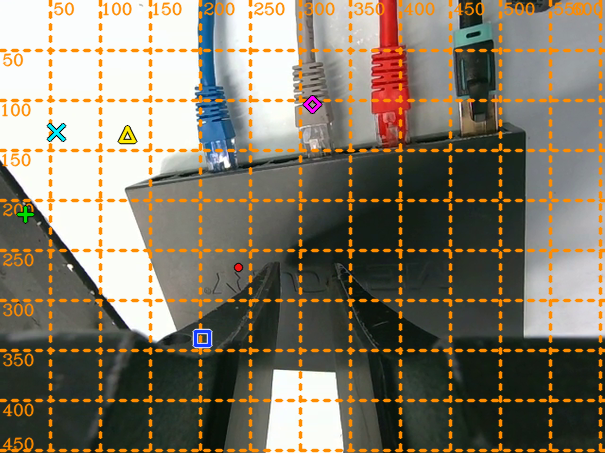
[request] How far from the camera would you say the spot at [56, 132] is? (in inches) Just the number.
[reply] 7.8
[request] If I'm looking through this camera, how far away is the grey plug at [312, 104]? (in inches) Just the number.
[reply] 5.6
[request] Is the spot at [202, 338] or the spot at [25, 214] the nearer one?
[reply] spot at [202, 338]
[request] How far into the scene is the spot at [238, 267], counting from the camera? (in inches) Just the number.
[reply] 6.7
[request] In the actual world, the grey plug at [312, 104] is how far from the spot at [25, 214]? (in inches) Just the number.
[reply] 7.7
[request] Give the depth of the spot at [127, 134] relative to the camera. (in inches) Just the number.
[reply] 7.4
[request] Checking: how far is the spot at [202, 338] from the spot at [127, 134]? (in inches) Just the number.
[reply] 5.8
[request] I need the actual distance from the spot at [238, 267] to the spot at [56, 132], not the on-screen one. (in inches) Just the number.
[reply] 5.0
